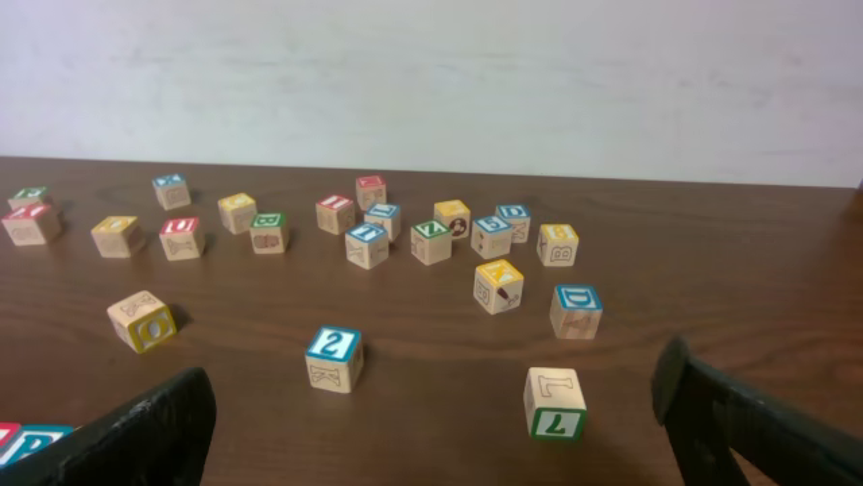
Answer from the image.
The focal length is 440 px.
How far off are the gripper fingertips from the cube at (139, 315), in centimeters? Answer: 30.0cm
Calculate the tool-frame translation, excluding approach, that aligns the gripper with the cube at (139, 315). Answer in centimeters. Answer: 20.8cm left and 10.6cm down
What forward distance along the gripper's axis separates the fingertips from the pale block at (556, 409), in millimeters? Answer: 119mm
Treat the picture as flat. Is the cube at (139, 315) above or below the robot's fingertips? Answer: above
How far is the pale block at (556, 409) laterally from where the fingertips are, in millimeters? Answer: 74mm right
